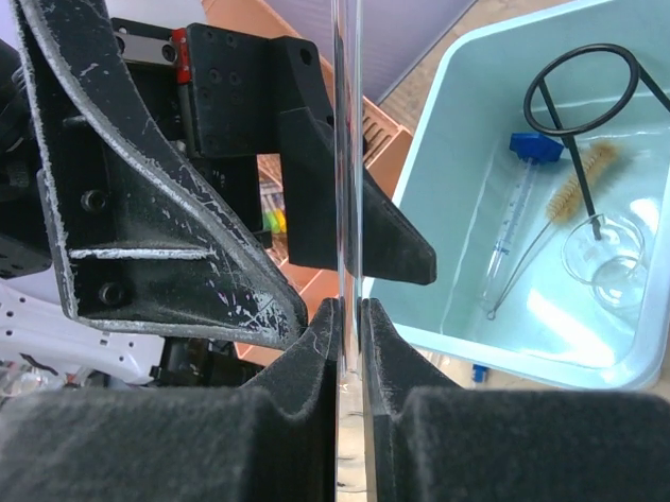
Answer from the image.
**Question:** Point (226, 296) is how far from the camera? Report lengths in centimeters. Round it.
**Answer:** 13 cm

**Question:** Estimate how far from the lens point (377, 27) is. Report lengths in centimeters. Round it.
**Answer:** 71 cm

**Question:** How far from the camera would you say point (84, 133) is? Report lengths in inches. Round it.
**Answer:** 6 in

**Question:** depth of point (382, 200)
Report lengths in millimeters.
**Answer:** 172 mm

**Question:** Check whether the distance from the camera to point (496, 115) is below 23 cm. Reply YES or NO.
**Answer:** NO

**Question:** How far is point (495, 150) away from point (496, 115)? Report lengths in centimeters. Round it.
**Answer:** 4 cm

